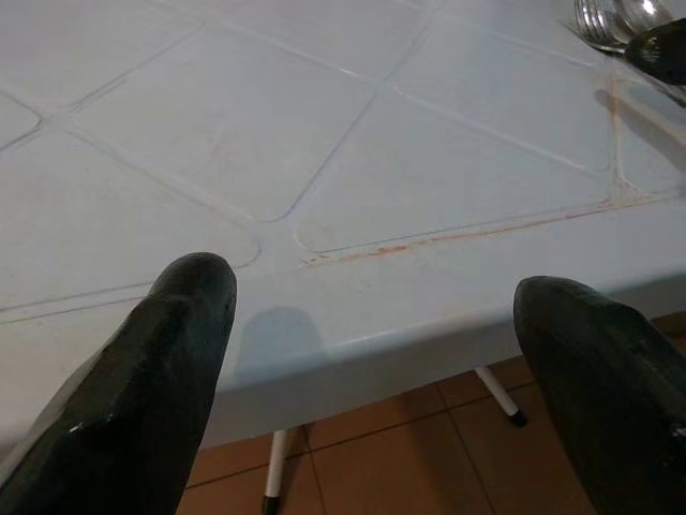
The estimated depth of the spot at pixel (417, 487) from the camera is 31.4in.
Checking the spot at pixel (580, 212) against the spot at pixel (49, 297), the one with less depth is the spot at pixel (49, 297).
The range from the camera to the spot at pixel (100, 299) is 5.0in.
Measured from the camera, the spot at pixel (298, 93) is 8.2in away.
The range from the camera to the spot at pixel (234, 88) is 8.2in.
